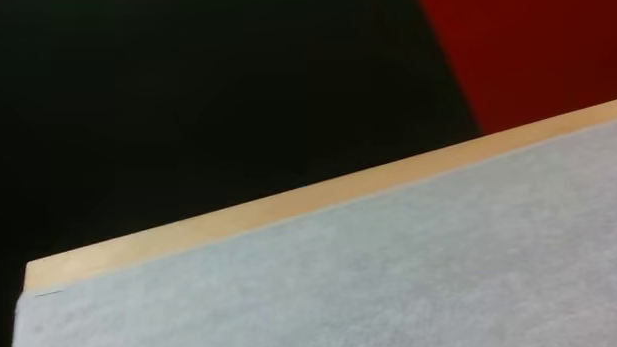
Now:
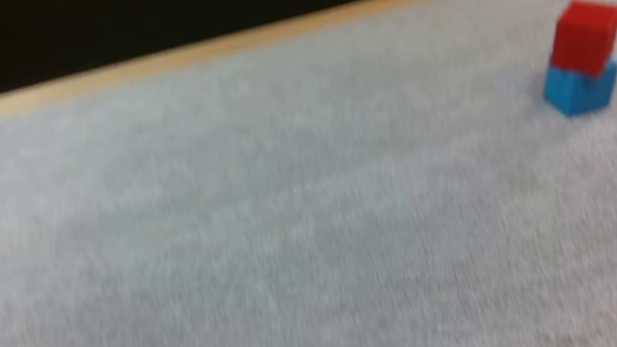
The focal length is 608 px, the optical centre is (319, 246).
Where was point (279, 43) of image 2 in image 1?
[358, 198]
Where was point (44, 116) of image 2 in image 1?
[111, 288]
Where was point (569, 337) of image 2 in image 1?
out of view
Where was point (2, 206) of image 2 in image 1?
out of view
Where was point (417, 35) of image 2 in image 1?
[513, 198]
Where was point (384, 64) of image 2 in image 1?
[480, 239]
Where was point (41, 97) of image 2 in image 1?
[105, 259]
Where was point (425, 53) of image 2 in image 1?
[525, 226]
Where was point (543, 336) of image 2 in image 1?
out of view
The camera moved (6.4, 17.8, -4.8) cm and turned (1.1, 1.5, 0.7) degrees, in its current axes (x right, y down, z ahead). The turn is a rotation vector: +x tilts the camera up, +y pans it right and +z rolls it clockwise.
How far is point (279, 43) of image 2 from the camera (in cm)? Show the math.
In image 1: (358, 198)
Lens distortion: small
Corrected for the turn = (358, 198) rotated by (-1.1, -1.5, -0.7) degrees = (341, 209)
Parallax in y = 209 - 43 = 166 px
Pixels from centre = 209 - 246 = -37 px
Depth = (focal length × move down - pixels from centre × move ahead) / parallax = (608 × 17.8 - (-37) × (-4.8)) / 166 = (10822.4 - 177.6) / 166 = 10644.8 / 166 = 64.1 cm
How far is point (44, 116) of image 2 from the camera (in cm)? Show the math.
In image 1: (111, 288)
Lens distortion: small
Corrected for the turn = (111, 288) rotated by (-1.1, -1.5, -0.7) degrees = (93, 303)
Parallax in y = 303 - 116 = 187 px
Pixels from centre = 303 - 246 = 57 px
Depth = (focal length × move down - pixels from centre × move ahead) / parallax = (608 × 17.8 - 57 × (-4.8)) / 187 = (10822.4 - (-273.6)) / 187 = 11096 / 187 = 59.3 cm
